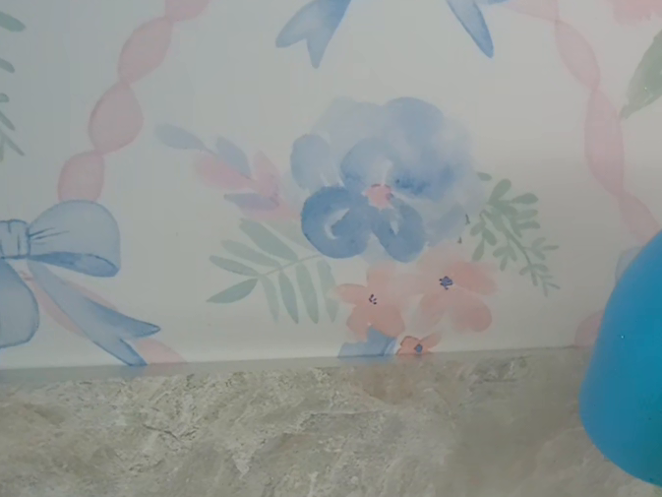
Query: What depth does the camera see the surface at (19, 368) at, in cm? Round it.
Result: 64 cm
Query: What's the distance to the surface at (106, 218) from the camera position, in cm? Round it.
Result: 58 cm
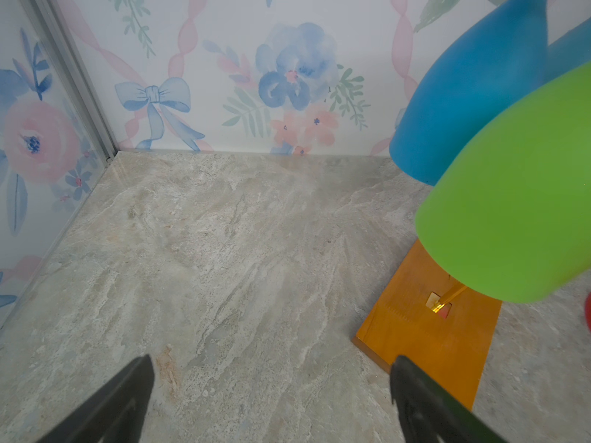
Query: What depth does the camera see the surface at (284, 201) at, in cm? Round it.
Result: 45 cm
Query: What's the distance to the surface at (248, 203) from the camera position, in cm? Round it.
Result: 44 cm
